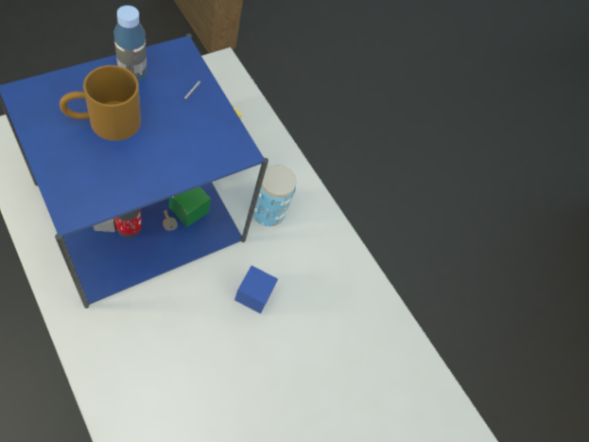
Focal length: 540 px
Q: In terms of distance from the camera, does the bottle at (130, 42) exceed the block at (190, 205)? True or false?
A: false
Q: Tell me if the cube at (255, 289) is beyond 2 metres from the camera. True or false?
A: false
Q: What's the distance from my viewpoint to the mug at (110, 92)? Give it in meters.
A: 0.788 metres
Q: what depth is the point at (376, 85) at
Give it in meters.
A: 2.372 metres
